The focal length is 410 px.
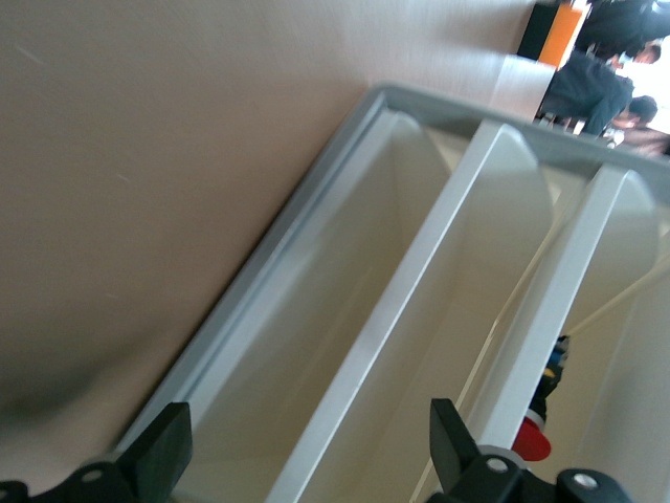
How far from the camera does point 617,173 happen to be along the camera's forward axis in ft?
0.683

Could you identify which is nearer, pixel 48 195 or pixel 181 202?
pixel 48 195

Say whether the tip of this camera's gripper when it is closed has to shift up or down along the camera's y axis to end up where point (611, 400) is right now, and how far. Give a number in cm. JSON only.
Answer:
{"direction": "down", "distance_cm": 2.5}

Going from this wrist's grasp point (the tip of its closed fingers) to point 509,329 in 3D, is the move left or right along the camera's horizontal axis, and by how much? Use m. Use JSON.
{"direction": "right", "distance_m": 0.091}

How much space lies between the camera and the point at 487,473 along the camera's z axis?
10.1cm

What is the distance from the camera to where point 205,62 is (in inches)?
5.93

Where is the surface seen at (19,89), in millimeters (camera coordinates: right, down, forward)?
(-83, -43, 105)

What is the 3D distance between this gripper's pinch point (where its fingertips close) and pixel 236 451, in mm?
108

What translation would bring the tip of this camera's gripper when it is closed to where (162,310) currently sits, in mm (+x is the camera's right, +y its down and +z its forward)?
(-74, -36, 29)

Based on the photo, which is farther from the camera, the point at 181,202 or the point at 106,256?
the point at 181,202

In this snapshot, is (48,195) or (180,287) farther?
(180,287)

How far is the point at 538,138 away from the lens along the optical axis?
0.756 ft

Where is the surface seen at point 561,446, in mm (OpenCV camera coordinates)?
(144, 123, 259)

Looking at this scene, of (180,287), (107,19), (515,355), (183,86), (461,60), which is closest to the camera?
(107,19)

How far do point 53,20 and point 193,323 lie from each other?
15.1 cm

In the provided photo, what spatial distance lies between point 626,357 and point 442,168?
166 millimetres

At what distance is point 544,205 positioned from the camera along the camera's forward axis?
0.247m

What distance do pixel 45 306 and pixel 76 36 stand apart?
88 mm

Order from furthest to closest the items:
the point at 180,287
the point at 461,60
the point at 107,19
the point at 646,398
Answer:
the point at 461,60 > the point at 646,398 > the point at 180,287 > the point at 107,19

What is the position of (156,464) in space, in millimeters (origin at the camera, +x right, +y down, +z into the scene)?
(-55, 64, 123)

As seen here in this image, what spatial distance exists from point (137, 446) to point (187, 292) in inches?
3.75

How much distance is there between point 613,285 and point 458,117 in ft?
0.524

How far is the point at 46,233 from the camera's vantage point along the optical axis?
0.128 meters

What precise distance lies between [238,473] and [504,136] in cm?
24.8

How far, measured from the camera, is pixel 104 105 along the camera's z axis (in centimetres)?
12.5

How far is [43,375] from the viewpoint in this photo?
0.151 metres

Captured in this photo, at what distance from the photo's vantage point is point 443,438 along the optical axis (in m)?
0.129
